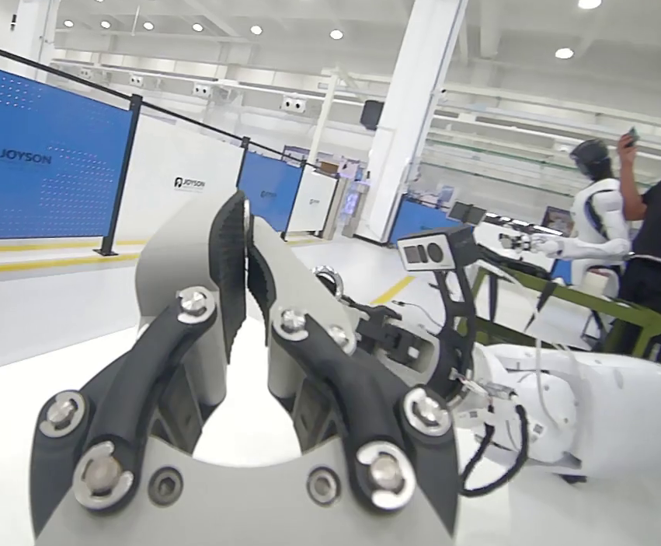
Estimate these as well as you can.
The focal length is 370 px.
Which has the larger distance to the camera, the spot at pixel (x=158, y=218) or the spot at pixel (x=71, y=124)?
Farther: the spot at pixel (x=158, y=218)
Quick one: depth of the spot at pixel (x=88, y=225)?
I'd estimate 7.4 ft.
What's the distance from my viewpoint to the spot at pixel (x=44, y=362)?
1.5 ft, roughly.
